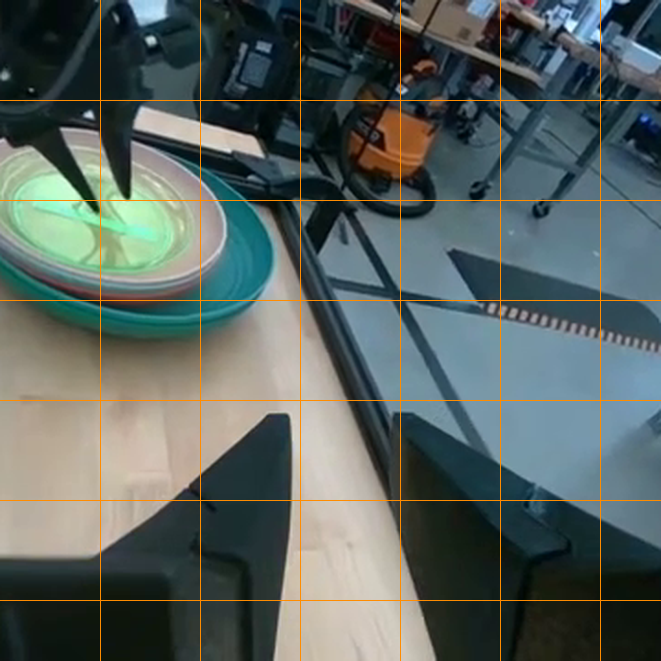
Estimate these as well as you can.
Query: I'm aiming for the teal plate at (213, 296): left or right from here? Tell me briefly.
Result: To center on the teal plate at (213, 296), the arm must translate left.
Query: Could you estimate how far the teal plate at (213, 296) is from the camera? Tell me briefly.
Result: The depth of the teal plate at (213, 296) is 48.3 cm.
